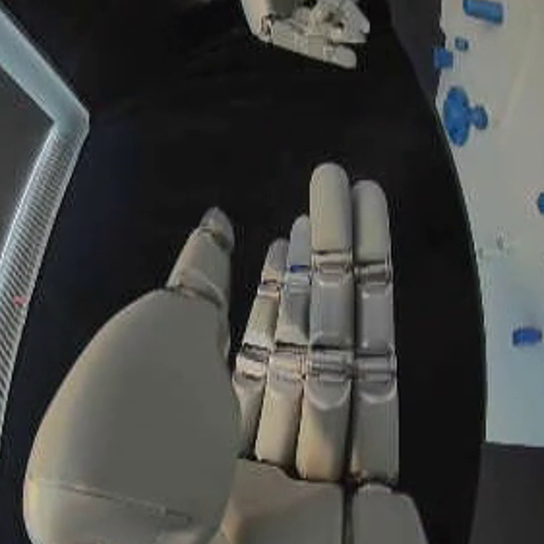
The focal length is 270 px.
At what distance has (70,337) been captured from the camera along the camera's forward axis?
2.592 ft

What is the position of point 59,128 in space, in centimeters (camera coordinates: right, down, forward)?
(-130.8, -80.3, 122.6)

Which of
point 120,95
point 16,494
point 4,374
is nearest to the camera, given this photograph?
point 16,494

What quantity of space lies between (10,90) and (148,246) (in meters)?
1.30

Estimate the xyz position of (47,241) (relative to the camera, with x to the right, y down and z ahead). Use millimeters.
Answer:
(-1223, -174, 1090)

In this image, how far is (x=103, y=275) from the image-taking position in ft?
2.79

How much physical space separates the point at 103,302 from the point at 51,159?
1050mm

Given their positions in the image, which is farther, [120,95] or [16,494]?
[120,95]

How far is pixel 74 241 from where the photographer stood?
0.99m

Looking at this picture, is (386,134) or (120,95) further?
(120,95)

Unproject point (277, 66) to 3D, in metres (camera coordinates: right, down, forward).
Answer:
(0.057, -0.681, 0.992)

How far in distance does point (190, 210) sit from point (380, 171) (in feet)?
1.95

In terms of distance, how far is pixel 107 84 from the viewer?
1295 millimetres

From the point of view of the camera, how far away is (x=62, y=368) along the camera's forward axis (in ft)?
2.42

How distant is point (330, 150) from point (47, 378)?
125.3 cm

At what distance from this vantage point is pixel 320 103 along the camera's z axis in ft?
2.83

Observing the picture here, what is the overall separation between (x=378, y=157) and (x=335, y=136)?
14.4 cm

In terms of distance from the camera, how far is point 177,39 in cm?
118.4

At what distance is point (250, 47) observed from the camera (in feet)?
3.60

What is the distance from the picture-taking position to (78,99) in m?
1.34

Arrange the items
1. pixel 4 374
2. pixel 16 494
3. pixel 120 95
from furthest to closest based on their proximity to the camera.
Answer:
pixel 120 95 > pixel 4 374 > pixel 16 494

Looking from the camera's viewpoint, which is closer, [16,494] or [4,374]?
[16,494]

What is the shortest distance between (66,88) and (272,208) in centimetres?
167.4
